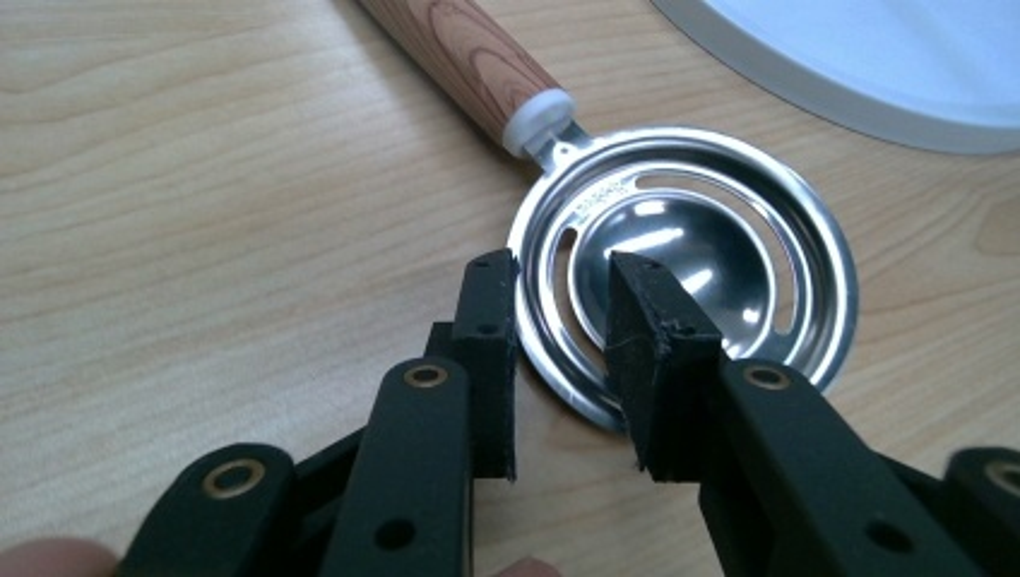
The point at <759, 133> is 0.0cm above the table.
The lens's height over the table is 10.2cm.
